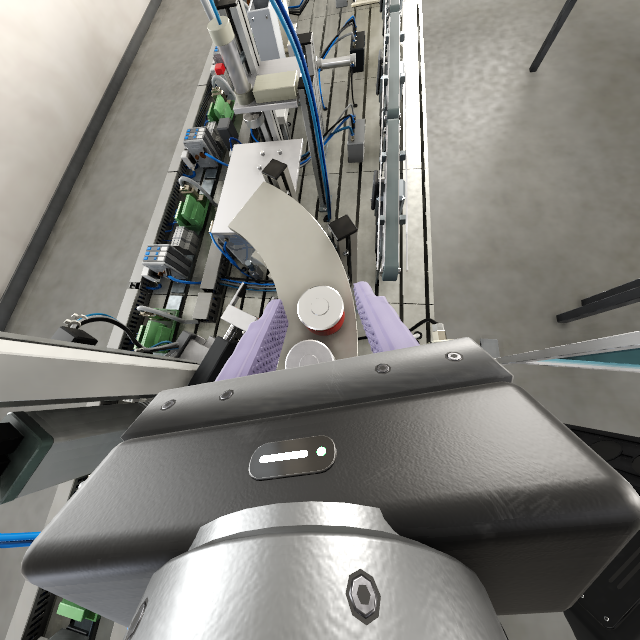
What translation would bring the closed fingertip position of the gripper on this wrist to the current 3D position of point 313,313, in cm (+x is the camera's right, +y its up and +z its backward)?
(-0.5, -0.7, -0.5)

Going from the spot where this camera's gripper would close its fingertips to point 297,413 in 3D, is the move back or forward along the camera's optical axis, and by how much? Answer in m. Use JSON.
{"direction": "back", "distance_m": 0.125}

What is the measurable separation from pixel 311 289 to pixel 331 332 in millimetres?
43

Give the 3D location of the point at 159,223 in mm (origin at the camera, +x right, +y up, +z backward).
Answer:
(-412, 248, -575)

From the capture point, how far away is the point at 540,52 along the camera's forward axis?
1473mm

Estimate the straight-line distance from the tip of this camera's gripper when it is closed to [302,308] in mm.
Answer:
17

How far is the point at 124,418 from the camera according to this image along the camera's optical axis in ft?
0.84

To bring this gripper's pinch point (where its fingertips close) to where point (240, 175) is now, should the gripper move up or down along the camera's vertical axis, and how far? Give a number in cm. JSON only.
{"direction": "up", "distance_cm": 28.4}

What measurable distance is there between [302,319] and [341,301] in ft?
0.12

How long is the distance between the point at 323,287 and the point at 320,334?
4.3 centimetres

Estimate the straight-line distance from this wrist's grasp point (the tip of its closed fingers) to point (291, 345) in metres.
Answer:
0.05

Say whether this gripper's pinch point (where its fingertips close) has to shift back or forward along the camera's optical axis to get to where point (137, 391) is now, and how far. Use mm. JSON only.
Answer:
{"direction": "forward", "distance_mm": 43}

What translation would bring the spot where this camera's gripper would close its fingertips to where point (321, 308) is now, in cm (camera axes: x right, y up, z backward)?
(0.2, -0.3, -0.5)

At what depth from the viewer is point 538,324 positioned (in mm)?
1119

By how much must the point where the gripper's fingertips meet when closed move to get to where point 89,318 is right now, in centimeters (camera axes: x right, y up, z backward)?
(-30.4, -1.1, -11.1)

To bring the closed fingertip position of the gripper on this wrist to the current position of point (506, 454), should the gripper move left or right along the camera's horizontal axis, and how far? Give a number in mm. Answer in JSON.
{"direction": "right", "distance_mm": 34}

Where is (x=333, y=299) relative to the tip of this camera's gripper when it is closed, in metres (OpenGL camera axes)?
(0.012, 0.005, -0.006)

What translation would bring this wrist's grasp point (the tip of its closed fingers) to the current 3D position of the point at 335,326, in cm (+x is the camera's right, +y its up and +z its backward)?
(1.4, -1.9, -0.8)

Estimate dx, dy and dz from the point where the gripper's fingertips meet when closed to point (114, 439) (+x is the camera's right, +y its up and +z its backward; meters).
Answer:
(-0.218, -0.140, -0.053)

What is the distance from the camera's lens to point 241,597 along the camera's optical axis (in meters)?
0.03
